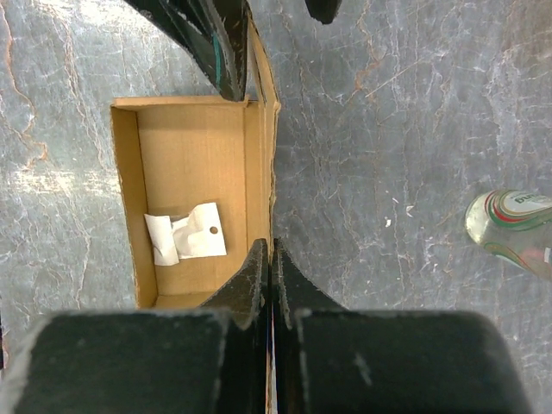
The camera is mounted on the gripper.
Q1. Depth estimate for the spot at (504, 139), please.
A1. approx. 32.9cm

Q2. What's the distance from my viewpoint to the spot at (498, 186)?
A2. approx. 34.1cm

Q3. Give the depth of the spot at (298, 144) relative to the camera.
A3. approx. 30.1cm

Q4. How far is the spot at (406, 39) from where the picture was taken?
A4. approx. 29.3cm

Q5. Judging from the image, how far is the spot at (298, 144) from the spot at (498, 186)?
A5. approx. 21.3cm

